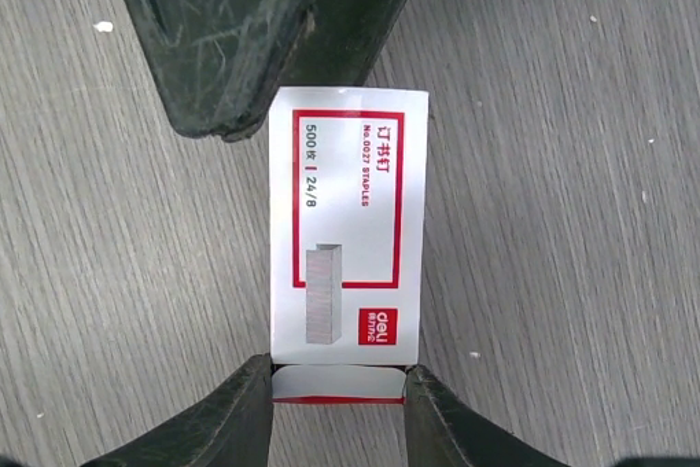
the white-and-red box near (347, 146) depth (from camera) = 12.8 centimeters
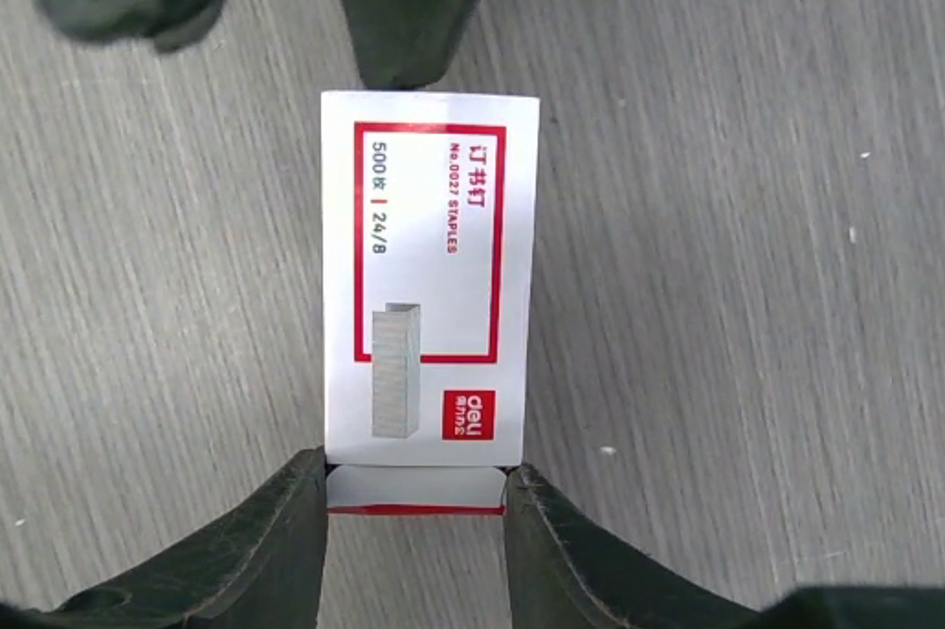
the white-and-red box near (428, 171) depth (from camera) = 12.6 centimeters
